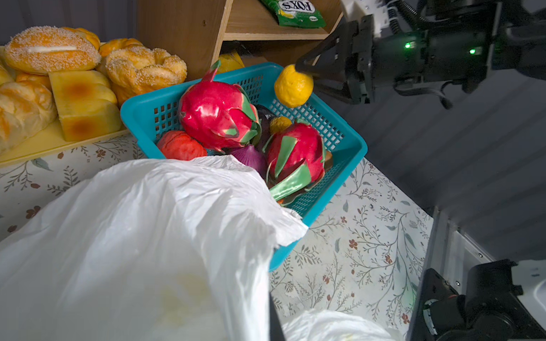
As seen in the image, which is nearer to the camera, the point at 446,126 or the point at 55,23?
the point at 55,23

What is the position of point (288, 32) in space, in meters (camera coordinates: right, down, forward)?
(0.028, -0.244, 0.452)

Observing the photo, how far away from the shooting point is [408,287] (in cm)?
45.8

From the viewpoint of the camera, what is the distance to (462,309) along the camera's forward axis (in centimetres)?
38.7

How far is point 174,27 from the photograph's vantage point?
40.5cm

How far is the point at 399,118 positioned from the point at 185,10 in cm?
53.3

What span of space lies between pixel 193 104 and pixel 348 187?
0.39 m

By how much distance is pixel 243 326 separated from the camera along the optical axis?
72 millimetres

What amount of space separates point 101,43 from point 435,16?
0.55 metres

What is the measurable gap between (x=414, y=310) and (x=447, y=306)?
5.2cm

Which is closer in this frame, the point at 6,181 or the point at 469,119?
the point at 6,181

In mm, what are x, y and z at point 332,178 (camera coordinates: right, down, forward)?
(94, 12, 395)

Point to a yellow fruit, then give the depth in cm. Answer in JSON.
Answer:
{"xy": [293, 84], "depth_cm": 34.5}

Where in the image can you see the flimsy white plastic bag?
[137,249]

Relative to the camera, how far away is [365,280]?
42.5cm

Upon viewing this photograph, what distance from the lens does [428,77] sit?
291 millimetres

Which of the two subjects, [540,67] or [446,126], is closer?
[540,67]

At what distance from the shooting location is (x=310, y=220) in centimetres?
30.2

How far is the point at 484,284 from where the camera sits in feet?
1.18
